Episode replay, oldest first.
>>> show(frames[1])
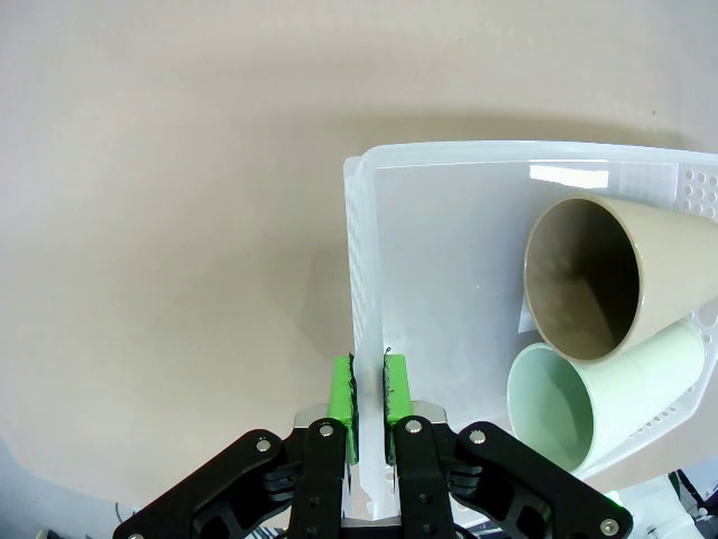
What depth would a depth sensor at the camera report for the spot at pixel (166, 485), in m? 0.35
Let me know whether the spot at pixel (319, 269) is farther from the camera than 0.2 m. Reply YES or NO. YES
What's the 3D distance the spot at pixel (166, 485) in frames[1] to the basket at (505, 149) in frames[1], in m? 0.42
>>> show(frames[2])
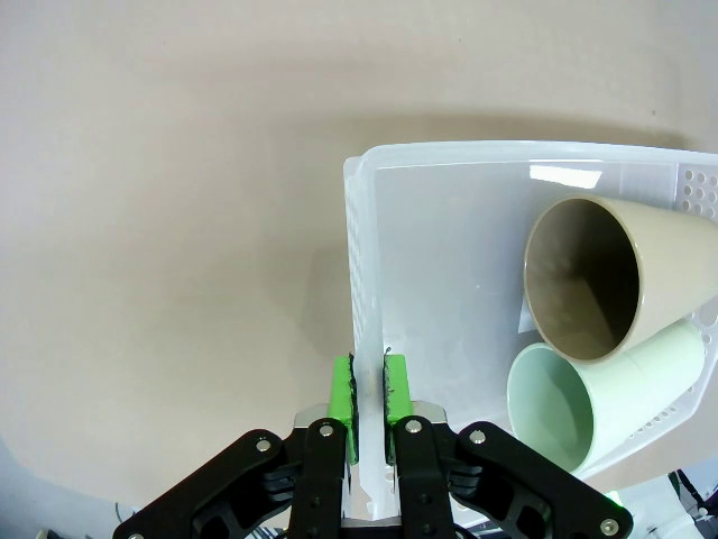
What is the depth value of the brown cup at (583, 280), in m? 0.23
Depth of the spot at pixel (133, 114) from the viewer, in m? 0.22
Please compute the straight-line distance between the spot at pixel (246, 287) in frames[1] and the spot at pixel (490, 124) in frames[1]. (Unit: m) 0.19
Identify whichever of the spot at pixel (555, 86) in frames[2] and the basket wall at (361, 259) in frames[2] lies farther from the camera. spot at pixel (555, 86) in frames[2]
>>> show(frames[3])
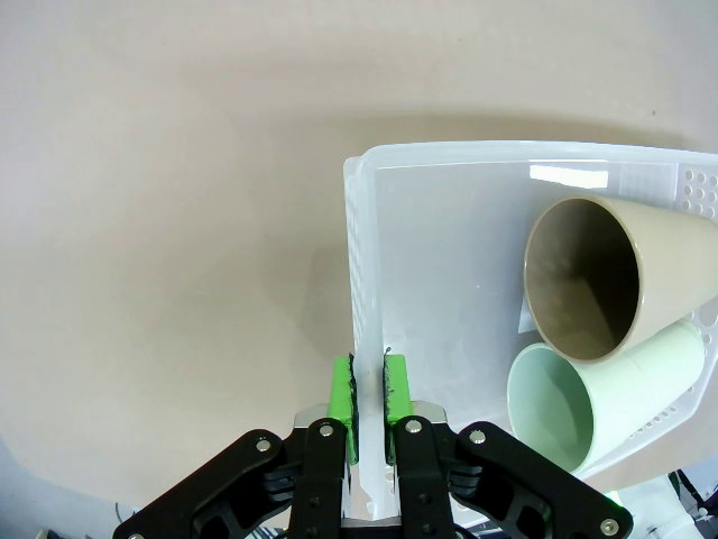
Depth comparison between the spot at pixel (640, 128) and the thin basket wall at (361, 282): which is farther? spot at pixel (640, 128)
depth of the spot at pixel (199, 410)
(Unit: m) 0.31
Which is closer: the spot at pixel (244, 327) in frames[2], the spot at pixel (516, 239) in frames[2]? spot at pixel (516, 239) in frames[2]
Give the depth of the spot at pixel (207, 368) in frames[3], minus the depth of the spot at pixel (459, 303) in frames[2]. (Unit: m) 0.05
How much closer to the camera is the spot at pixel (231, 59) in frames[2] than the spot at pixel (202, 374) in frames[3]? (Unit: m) 0.08
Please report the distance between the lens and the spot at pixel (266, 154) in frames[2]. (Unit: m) 0.24
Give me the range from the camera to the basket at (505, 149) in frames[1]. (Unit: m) 0.17
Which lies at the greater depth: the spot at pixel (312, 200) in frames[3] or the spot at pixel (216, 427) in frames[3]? spot at pixel (216, 427) in frames[3]
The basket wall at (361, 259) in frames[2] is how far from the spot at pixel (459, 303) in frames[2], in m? 0.11
